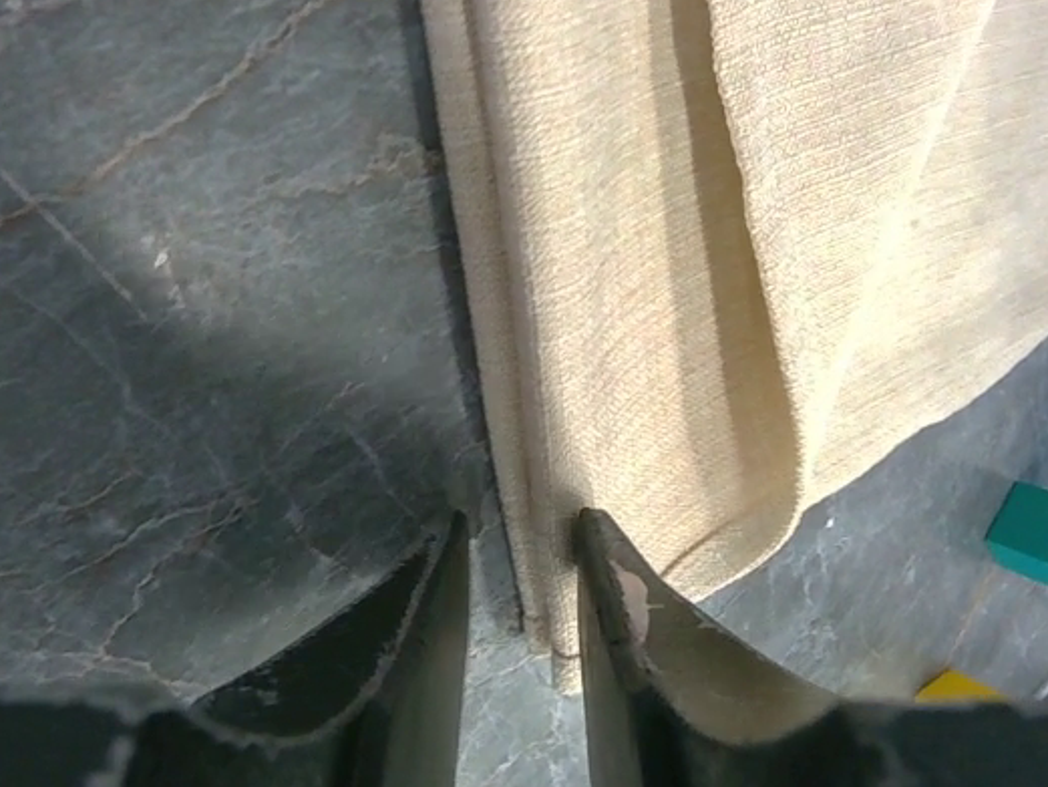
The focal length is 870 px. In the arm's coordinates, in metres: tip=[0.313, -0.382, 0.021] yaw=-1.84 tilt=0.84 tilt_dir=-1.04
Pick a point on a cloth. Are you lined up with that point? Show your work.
Cloth: at (785, 129)
Spot straight below the gripper: (500, 521)
Offset right in the picture ≈ 0.065 m
Offset up in the picture ≈ 0.066 m
Picture right, in the arm's axes = (cos(yaw), sin(yaw)) = (cos(-1.84), sin(-1.84)) = (-0.266, -0.964)
Picture up, in the arm's axes = (-sin(yaw), cos(yaw)) = (0.964, -0.266)
Move = offset right · picture right + offset up · picture up = 0.065 · (-0.266, -0.964) + 0.066 · (0.964, -0.266) = (0.046, -0.080) m
Goal = tip + move = (0.313, -0.382) + (0.046, -0.080) = (0.359, -0.462) m
Length of the move = √(0.046² + (-0.080)²) = 0.092 m
Lined up (within 0.02 m)? 0.092 ≥ 0.02, so no
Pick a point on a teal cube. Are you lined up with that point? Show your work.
Teal cube: at (1040, 540)
Spot straight below the gripper: (500, 521)
Offset right in the picture ≈ 0.221 m
Offset up in the picture ≈ -0.067 m
Picture right, in the arm's axes = (cos(yaw), sin(yaw)) = (cos(-1.84), sin(-1.84)) = (-0.266, -0.964)
Picture up, in the arm's axes = (-sin(yaw), cos(yaw)) = (0.964, -0.266)
Move = offset right · picture right + offset up · picture up = 0.221 · (-0.266, -0.964) + (-0.067) · (0.964, -0.266) = (-0.123, -0.195) m
Goal = tip + move = (0.313, -0.382) + (-0.123, -0.195) = (0.190, -0.577) m
Length of the move = √((-0.123)² + (-0.195)²) = 0.231 m
Lined up (within 0.02 m)? 0.231 ≥ 0.02, so no
